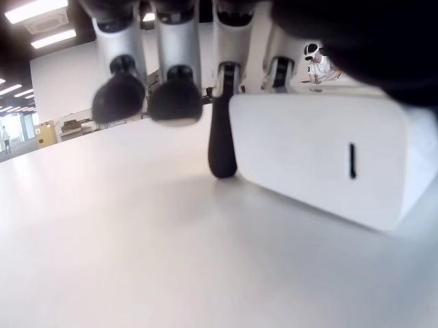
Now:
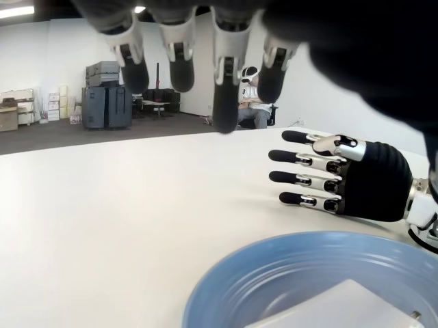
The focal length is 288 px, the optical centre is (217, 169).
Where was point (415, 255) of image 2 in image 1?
out of view
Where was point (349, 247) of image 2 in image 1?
out of view
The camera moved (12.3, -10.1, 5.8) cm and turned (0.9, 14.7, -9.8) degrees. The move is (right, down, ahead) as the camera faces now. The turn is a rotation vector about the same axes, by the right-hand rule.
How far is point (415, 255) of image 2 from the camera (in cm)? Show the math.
In image 1: out of view, so can't triangulate
Depth ≈ 14.3 cm
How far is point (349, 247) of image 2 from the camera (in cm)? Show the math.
In image 1: out of view, so can't triangulate
Depth ≈ 17.0 cm
